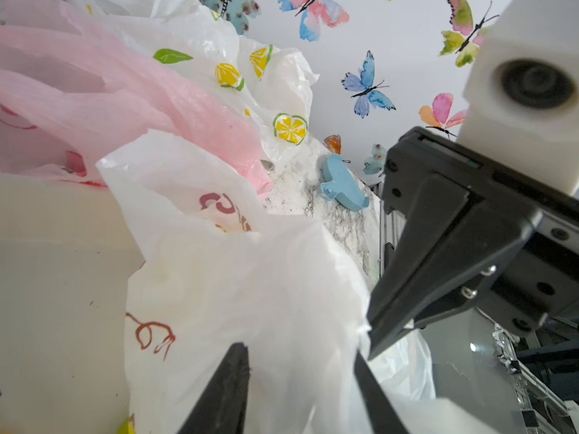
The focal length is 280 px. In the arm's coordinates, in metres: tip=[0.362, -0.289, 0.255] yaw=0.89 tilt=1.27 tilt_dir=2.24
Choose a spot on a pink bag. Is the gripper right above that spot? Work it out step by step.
Pink bag: at (59, 96)
Where the gripper would land: (132, 416)
Gap right in the picture ≈ -0.128 m
Gap up in the picture ≈ 0.139 m
Picture right, in the arm's axes = (cos(yaw), sin(yaw)) = (cos(0.89), sin(0.89)) = (0.629, 0.777)
Picture up, in the arm's axes = (-sin(yaw), cos(yaw)) = (-0.777, 0.629)
Move = gap right × picture right + gap up × picture up = -0.128 × (0.629, 0.777) + 0.139 × (-0.777, 0.629) = (-0.189, -0.012) m
New position = tip + move = (0.362, -0.289) + (-0.189, -0.012) = (0.173, -0.301) m
Length of the move = √((-0.189)² + (-0.012)²) = 0.189 m
Lined up (within 0.02 m)? 0.189 ≥ 0.02, so no
